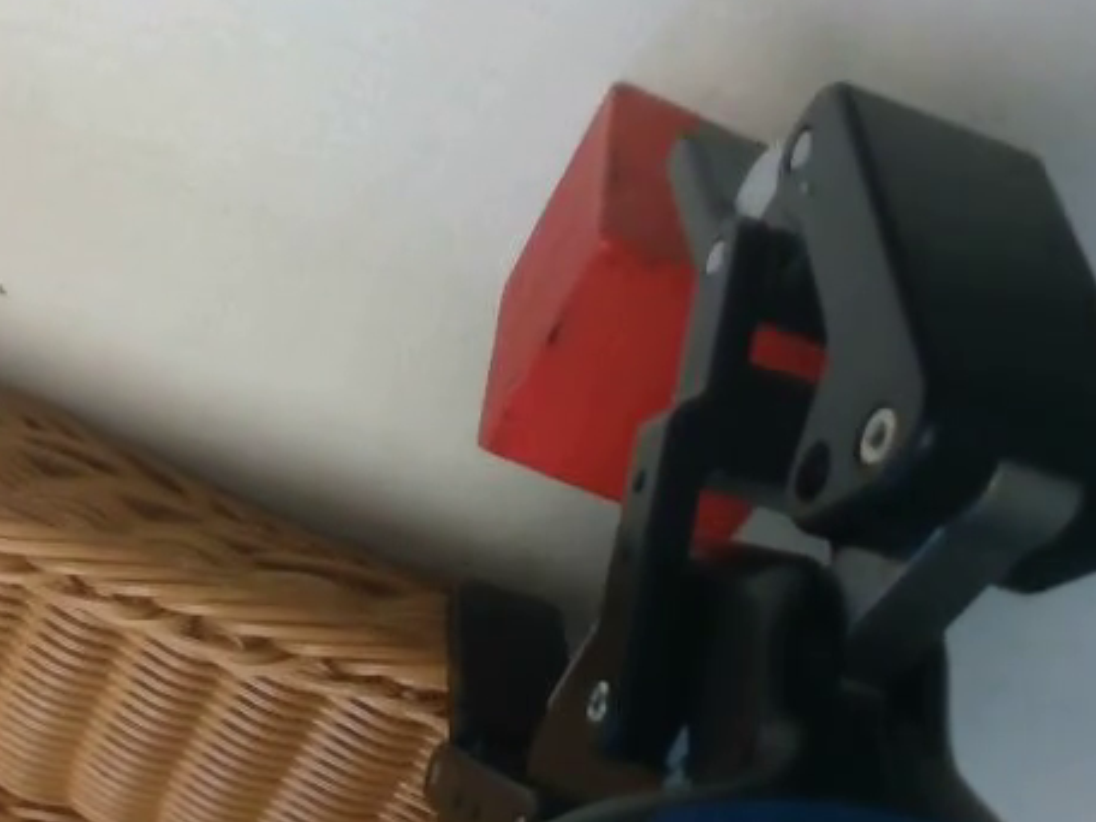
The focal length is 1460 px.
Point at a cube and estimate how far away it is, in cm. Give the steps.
Pixel: (609, 347)
Opposite edges: (544, 474), (668, 102)
Apparent span = sqrt((668 - 544)**2 + (474 - 102)**2) = 392 px
Actual span ~ 6.6 cm
Depth = focal length * actual span / apparent span = 1460 * 6.6 / 392 = 24.6 cm
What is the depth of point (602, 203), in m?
0.23
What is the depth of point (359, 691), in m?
0.28
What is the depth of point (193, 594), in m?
0.28
